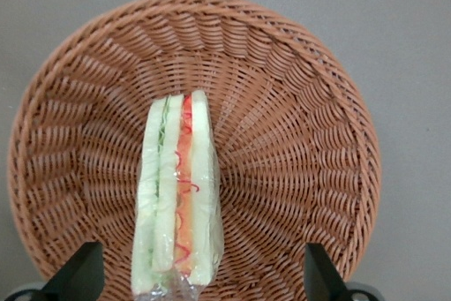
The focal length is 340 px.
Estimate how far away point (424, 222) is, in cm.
33.0
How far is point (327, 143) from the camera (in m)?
0.291
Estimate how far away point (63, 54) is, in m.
0.254
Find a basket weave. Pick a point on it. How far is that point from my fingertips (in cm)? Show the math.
Where the fingertips would meet: at (206, 248), depth ≈ 16.3 cm
Basket weave: at (296, 145), depth ≈ 30.4 cm
Ahead = object depth - fingertip depth = 30.4 - 16.3 = 14.1 cm
Right of the fingertips ≈ 7.0 cm
Down from the fingertips ≈ -4.7 cm
Total distance = √(ahead² + right² + down²) = √(14.1² + 7.0² + (-4.7)²) = 16.4 cm
